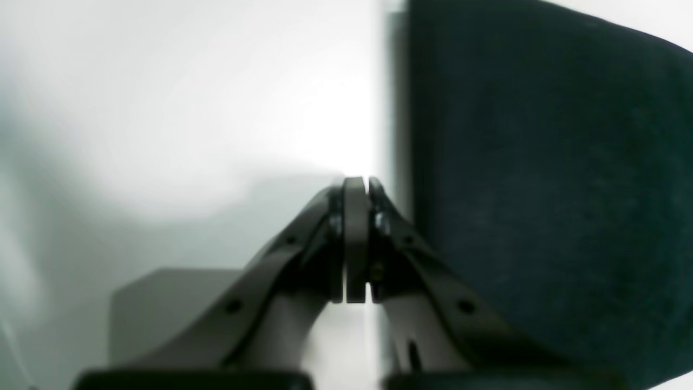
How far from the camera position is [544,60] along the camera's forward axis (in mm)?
143

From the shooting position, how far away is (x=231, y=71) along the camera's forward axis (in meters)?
0.116

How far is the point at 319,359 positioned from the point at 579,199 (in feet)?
0.464

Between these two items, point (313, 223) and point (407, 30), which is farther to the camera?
point (407, 30)

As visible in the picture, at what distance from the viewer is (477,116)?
135 mm

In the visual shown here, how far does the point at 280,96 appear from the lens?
0.119 meters

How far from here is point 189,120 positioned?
0.113m

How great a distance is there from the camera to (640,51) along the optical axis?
14.9 centimetres

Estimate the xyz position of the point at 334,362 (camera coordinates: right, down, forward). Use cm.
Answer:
(-0.7, 6.6, 11.8)

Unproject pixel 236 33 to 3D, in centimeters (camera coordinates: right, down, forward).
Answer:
(-4.6, -6.6, 11.7)

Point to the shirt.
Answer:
(542, 163)

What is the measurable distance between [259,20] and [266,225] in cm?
8.3

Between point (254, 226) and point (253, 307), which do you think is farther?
point (254, 226)

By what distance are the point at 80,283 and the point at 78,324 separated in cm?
1.5

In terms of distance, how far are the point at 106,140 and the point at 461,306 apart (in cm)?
13.2

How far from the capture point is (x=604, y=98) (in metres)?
0.151

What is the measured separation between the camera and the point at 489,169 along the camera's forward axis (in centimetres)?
13.2

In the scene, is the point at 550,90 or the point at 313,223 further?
the point at 550,90
